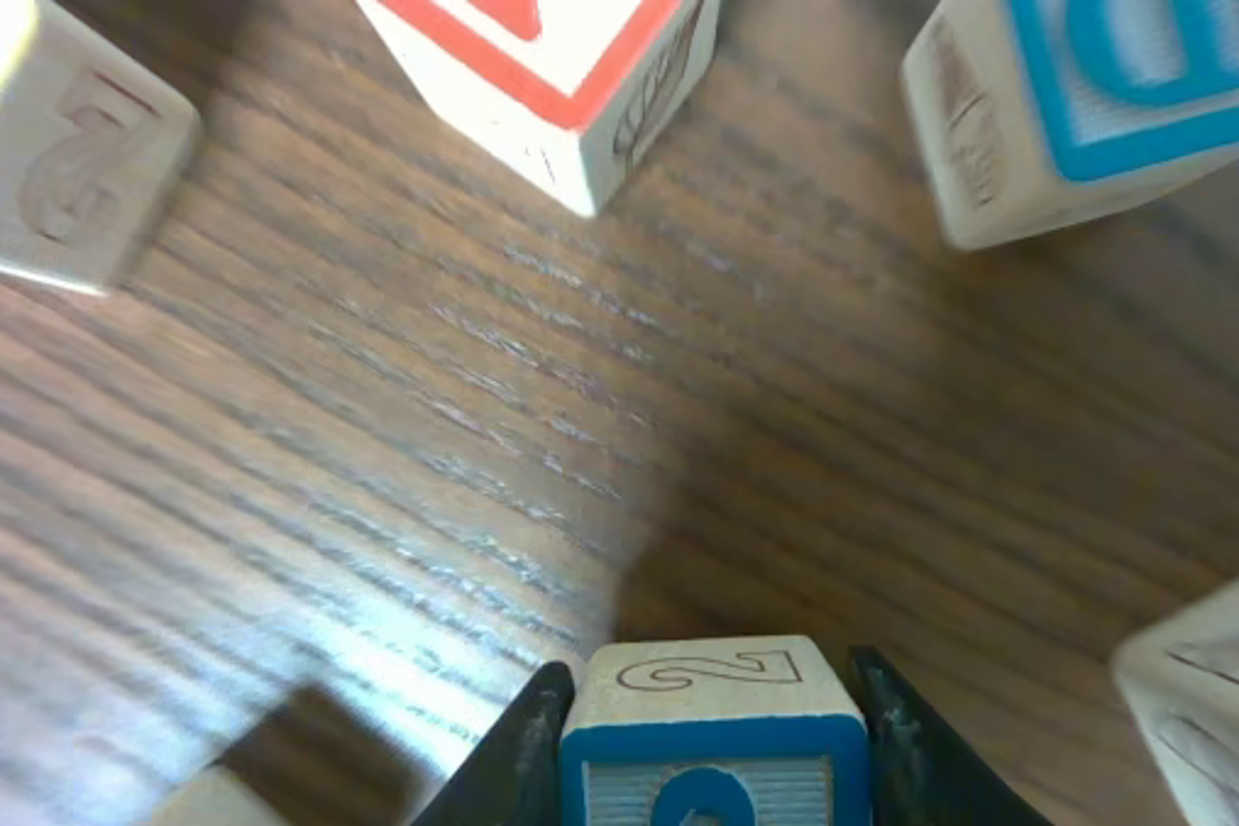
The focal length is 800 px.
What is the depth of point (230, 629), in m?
0.11
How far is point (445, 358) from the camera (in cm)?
11.0
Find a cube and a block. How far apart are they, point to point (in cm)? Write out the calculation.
Cube: pixel (1086, 98), depth ~ 8.4 cm
Block: pixel (712, 758), depth ~ 7.6 cm
Gap in the image plane ~ 7.8 cm
Depth gap = 8.4 - 7.6 = 0.8 cm
Total distance = sqrt(gap in the image plane**2 + depth gap**2) = sqrt(7.8**2 + 0.8**2) = 7.8 cm
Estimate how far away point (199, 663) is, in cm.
10.8
